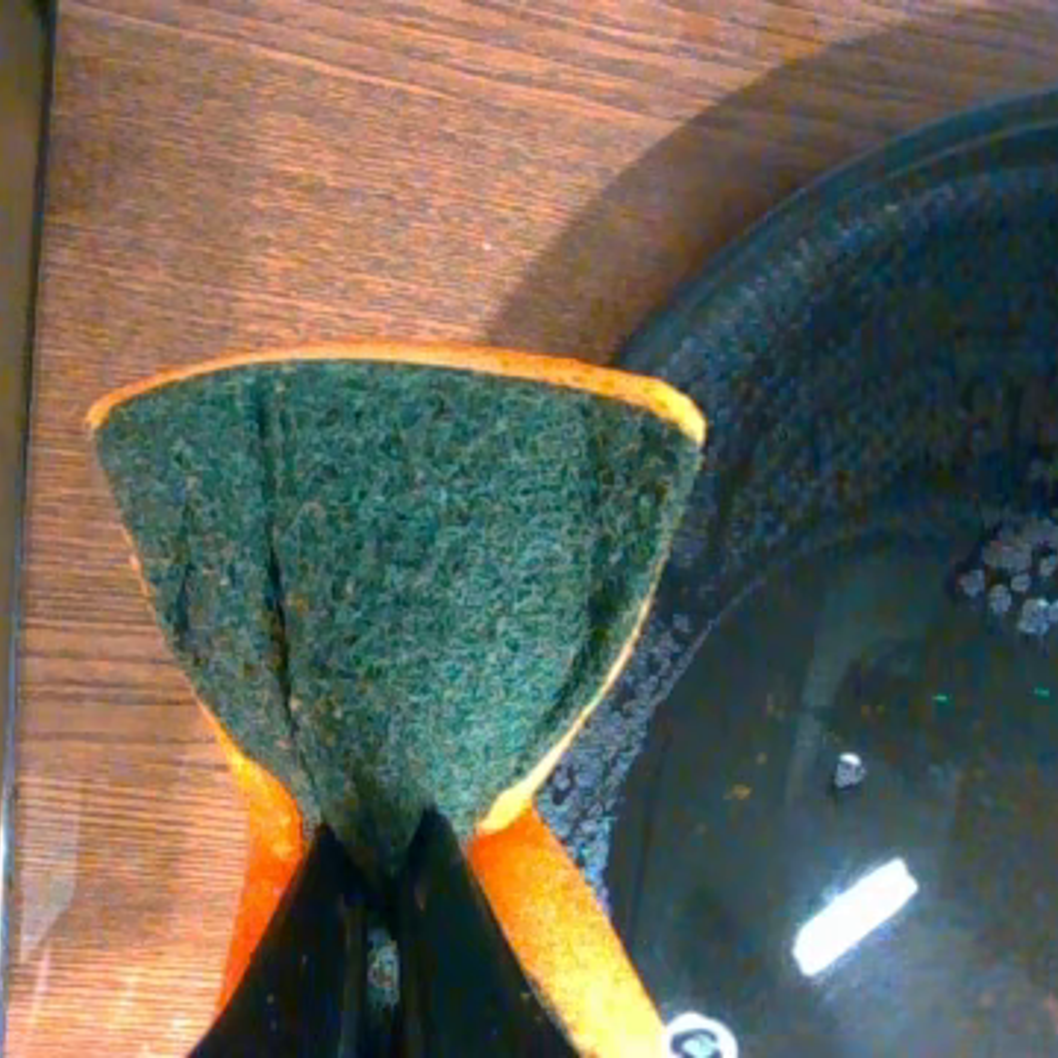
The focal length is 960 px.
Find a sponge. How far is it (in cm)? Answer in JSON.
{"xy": [401, 504], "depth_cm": 8.8}
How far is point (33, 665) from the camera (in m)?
0.228
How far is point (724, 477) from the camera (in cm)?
24.3
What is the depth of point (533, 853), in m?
0.094
